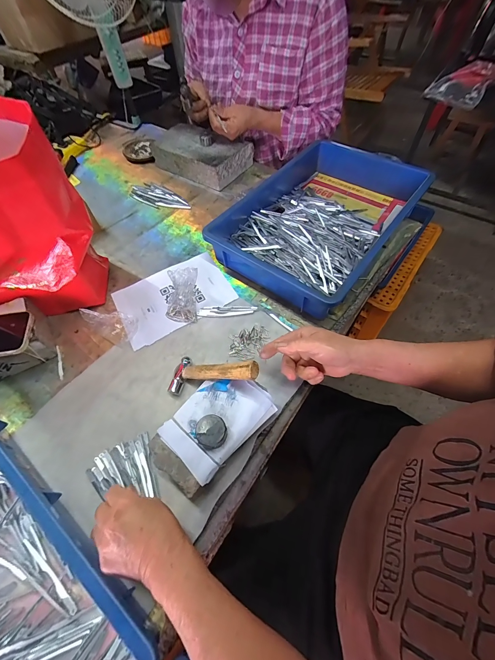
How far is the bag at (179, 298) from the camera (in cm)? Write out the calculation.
Edges: (182, 268), (182, 323)
True size ≈ 10.0 cm
Apparent size = 323 - 268 = 55 px
Focal length ≈ 280 px
Distance from the camera = focal length · true size / apparent size = 280 · 10.0 / 55 = 50.9 cm
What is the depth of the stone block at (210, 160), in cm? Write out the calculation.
Edges: (153, 142), (247, 169)
True size ≈ 27.1 cm
Apparent size = √((247 - 153)² + (169 - 142)²) = 98 px
Distance from the camera = focal length · true size / apparent size = 280 · 27.1 / 98 = 77.4 cm
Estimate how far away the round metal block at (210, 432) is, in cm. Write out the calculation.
Edges: (211, 414), (210, 450)
True size ≈ 4.6 cm
Apparent size = √((211 - 210)² + (450 - 414)²) = 36 px
Distance from the camera = focal length · true size / apparent size = 280 · 4.6 / 36 = 35.8 cm
